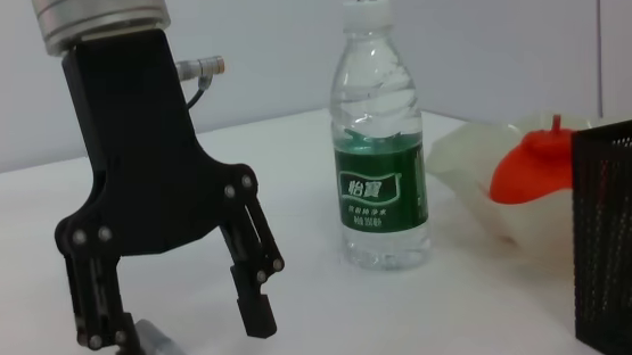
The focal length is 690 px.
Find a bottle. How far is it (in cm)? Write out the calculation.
Position in the image: (379, 147)
Opposite edges: (365, 1), (389, 269)
Span in pixels = sqrt((389 - 365)**2 + (269 - 1)**2) = 269 px
True span ~ 17.4 cm
Distance from the camera = focal length * true span / span in pixels = 690 * 17.4 / 269 = 44.6 cm
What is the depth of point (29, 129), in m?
0.85
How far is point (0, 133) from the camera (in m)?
0.84
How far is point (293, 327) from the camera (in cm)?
39.8
